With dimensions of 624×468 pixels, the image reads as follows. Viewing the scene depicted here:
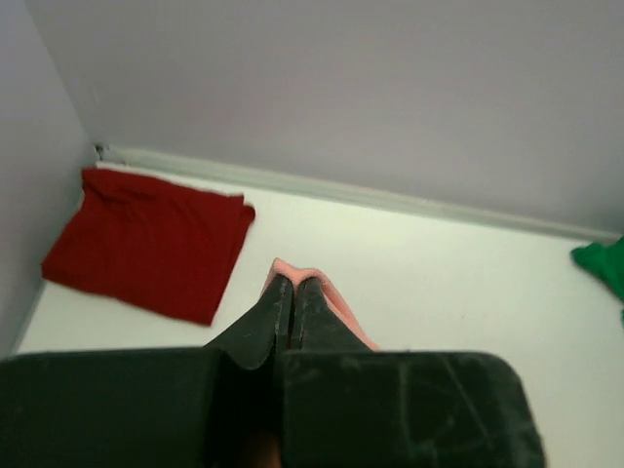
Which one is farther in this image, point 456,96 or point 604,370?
point 604,370

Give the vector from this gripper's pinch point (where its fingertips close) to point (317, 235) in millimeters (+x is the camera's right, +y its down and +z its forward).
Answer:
(10, -23, 510)

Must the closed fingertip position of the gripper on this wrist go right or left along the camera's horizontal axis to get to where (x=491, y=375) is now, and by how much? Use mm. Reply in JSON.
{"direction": "right", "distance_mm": 21}

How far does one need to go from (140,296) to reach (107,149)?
293 millimetres

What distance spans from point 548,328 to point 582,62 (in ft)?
1.414

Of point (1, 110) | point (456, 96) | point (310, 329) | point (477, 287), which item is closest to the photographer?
point (310, 329)

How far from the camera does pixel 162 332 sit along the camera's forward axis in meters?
0.536

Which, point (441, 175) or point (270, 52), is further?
point (441, 175)

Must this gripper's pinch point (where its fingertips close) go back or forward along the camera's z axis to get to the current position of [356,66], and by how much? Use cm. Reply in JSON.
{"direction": "forward", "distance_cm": 34.9}

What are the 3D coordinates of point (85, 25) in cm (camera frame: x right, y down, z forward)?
(-28.6, -26.7, 47.1)

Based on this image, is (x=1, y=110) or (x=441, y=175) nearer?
(x=1, y=110)

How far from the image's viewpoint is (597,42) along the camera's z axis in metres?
0.446

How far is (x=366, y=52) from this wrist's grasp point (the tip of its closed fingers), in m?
0.420

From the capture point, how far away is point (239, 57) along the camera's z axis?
19.56 inches

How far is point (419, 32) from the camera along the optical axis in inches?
17.76

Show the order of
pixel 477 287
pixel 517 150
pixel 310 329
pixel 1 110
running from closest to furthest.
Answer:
pixel 310 329 < pixel 1 110 < pixel 517 150 < pixel 477 287

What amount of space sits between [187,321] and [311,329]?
0.502 metres

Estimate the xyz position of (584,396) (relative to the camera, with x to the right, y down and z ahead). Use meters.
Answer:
(0.442, 0.257, 0.618)

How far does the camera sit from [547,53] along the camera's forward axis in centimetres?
46.1

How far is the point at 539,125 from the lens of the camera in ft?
1.845

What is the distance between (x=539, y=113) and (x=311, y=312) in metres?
0.583

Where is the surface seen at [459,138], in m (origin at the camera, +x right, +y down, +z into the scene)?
(0.228, -0.158, 0.597)

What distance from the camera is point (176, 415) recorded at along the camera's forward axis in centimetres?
3.1

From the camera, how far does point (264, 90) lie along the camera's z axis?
21.27 inches

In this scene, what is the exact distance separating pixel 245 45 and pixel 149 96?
180 mm

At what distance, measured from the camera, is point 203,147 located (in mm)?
655

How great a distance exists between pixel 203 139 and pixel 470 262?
52.0cm
